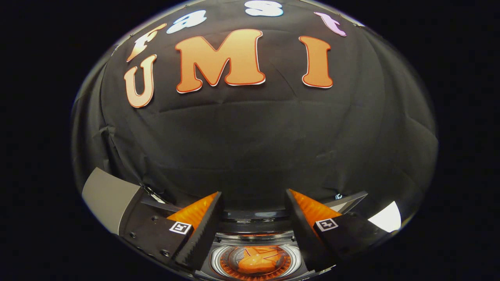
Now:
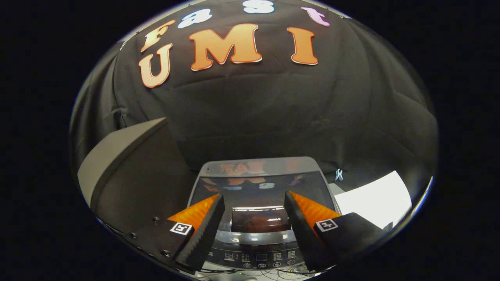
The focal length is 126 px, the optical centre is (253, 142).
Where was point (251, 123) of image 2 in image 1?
[248, 158]
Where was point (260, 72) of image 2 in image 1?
[262, 98]
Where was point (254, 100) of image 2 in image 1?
[253, 133]
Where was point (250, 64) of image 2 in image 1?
[249, 87]
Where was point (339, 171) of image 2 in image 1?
[338, 195]
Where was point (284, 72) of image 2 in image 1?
[291, 98]
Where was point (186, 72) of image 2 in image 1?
[172, 93]
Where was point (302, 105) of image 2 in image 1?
[309, 138]
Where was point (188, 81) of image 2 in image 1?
[175, 106]
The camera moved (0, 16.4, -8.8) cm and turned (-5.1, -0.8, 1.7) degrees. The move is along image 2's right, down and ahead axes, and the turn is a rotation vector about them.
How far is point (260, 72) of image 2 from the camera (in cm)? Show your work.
Same point in image 1: (262, 98)
Lens distortion: too large to triangulate
Depth ~ 54.2 cm
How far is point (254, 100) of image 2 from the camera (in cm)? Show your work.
Same point in image 1: (253, 133)
Lens distortion: too large to triangulate
Depth ~ 63.1 cm
